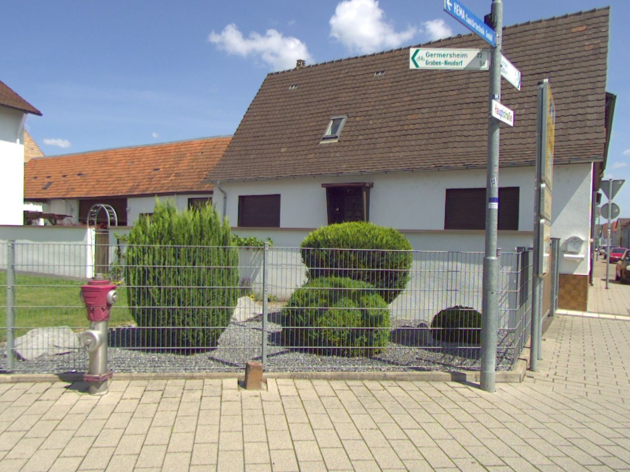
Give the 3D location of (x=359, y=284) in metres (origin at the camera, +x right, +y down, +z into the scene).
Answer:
(0.57, 0.60, 6.34)

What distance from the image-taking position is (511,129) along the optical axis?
13.3m

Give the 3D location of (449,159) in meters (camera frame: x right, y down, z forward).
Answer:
(3.52, -1.94, 13.17)

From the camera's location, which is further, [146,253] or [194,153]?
[194,153]

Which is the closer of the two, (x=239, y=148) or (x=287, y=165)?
(x=287, y=165)

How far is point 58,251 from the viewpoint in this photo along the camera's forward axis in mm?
14330

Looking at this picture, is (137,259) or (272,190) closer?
(137,259)

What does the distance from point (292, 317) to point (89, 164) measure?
80.8 feet

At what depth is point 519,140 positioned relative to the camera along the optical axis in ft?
42.5

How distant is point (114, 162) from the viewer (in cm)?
2588

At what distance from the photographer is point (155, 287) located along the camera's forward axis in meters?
5.39

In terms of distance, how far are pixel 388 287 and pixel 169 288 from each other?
3.37m

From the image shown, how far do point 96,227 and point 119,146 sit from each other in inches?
524

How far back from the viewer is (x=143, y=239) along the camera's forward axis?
5572 millimetres

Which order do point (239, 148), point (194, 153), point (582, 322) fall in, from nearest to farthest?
point (582, 322) → point (239, 148) → point (194, 153)

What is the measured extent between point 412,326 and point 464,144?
23.2 ft

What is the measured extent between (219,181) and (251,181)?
1.19 metres

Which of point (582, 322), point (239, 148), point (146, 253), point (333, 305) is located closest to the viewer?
point (146, 253)

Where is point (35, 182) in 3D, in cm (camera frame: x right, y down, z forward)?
(-1704, -316, 2814)

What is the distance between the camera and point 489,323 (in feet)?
23.6

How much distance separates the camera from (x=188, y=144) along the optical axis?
2414 cm

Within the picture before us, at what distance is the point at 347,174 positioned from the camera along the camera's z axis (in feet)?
48.3

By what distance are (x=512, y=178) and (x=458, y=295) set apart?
5411 millimetres
